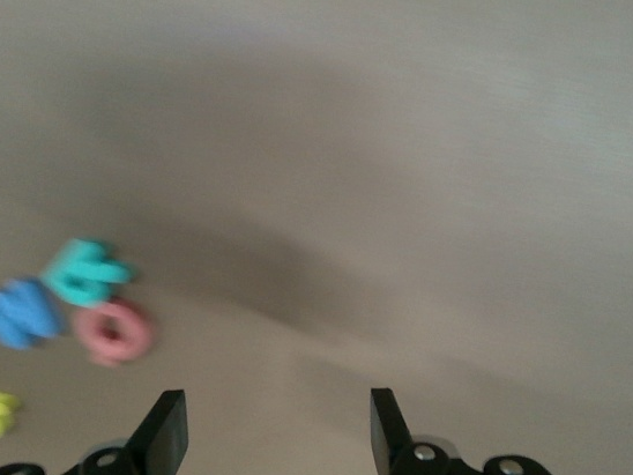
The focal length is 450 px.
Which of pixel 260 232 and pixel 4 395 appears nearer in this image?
pixel 260 232

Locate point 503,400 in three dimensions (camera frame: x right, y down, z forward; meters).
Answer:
(0.092, 0.080, 0.219)

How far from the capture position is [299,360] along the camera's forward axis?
0.225m

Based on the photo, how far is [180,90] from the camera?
0.192 meters

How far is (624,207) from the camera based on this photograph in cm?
18.7

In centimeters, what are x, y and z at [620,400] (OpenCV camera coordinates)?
(14.5, 7.8, 21.3)

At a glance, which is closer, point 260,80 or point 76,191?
point 260,80

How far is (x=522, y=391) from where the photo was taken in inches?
8.52

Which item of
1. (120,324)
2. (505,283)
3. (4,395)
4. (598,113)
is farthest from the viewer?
(4,395)

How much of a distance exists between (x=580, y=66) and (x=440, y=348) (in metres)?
0.133

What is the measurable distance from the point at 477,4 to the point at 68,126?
0.182 m

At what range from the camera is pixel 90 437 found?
25.5cm

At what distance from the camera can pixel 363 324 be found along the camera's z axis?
0.705ft

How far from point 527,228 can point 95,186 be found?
198 mm

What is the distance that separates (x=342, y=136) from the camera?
0.626 ft

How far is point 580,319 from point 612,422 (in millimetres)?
59

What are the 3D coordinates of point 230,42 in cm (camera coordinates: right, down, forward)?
(-3.6, -8.1, 18.5)

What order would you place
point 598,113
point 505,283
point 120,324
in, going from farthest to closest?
1. point 120,324
2. point 505,283
3. point 598,113

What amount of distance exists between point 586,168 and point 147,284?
0.675ft

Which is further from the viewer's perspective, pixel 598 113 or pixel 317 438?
pixel 317 438

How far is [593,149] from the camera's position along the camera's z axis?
0.182 m

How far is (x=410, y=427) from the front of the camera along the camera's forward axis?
22.9cm

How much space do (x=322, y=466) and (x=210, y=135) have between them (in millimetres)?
183
